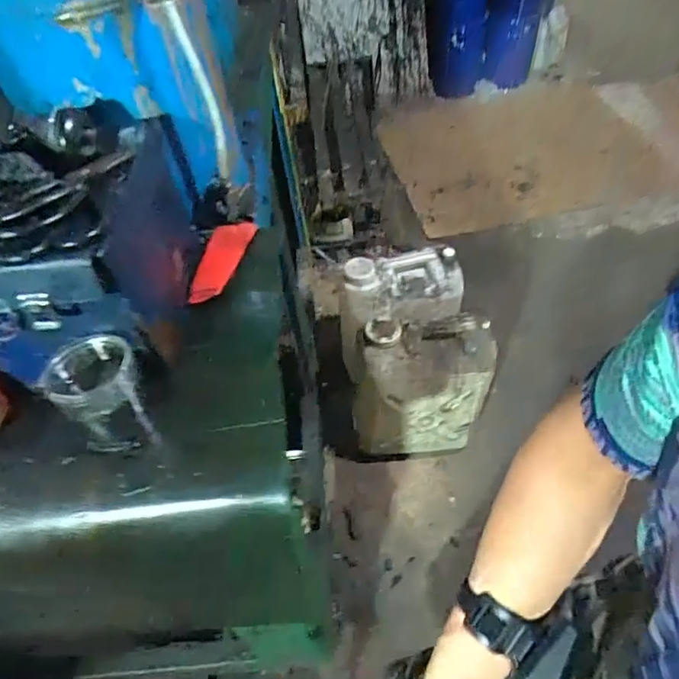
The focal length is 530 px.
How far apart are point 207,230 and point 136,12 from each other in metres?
0.275

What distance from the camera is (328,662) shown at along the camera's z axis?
1.130m

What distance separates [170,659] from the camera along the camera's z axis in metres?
1.056

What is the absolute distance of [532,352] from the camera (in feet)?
5.024

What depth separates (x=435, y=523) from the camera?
139.5 cm

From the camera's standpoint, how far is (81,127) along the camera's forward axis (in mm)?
581

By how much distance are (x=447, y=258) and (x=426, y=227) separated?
0.712 m

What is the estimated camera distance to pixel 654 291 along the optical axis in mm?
1713

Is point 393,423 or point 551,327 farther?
point 551,327

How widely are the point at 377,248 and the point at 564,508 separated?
1817 mm

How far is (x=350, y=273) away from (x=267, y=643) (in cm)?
91.7

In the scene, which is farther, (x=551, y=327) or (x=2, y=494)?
(x=551, y=327)

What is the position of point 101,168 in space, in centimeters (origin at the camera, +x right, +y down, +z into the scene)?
(-25.1, -18.0, 56.3)

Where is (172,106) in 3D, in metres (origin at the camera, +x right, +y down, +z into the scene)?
(-0.209, -0.292, 0.667)

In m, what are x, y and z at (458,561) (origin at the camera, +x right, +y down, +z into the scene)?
(0.299, 0.558, 1.335)

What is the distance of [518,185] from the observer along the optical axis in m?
2.292

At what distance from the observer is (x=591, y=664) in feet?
1.361

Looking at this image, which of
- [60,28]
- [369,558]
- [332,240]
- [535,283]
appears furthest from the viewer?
[332,240]

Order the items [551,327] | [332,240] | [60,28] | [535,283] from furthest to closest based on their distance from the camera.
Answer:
[332,240] → [535,283] → [551,327] → [60,28]

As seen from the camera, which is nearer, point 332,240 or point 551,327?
point 551,327

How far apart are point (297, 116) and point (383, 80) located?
996mm

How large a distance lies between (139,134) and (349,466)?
1111 millimetres

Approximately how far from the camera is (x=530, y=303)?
5.606 feet
